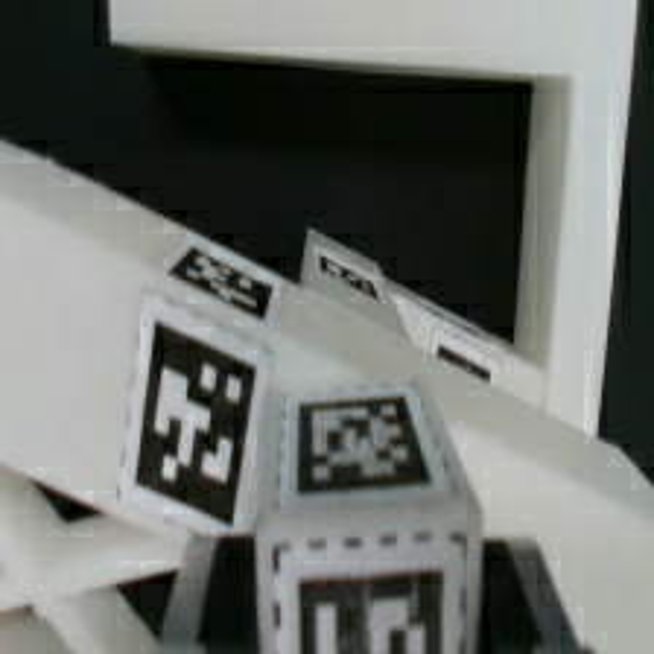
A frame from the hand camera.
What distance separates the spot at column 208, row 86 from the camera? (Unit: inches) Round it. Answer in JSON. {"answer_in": 7}
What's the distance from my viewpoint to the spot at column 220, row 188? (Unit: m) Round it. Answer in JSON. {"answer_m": 0.18}
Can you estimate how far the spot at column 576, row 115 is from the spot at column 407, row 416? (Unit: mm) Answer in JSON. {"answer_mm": 115}
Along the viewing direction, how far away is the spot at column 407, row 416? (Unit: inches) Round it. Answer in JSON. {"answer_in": 3}
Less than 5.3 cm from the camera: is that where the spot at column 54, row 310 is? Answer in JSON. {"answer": false}
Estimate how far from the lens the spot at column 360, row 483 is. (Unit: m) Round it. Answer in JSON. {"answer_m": 0.06}
